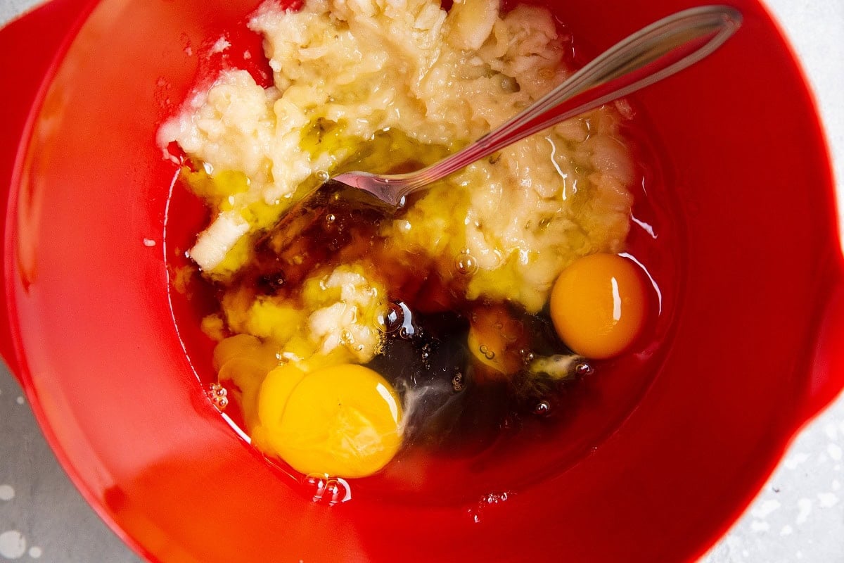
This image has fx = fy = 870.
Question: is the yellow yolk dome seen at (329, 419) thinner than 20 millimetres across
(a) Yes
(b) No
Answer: (b) No

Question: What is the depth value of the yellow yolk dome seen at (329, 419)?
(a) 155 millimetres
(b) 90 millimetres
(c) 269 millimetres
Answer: (c) 269 millimetres

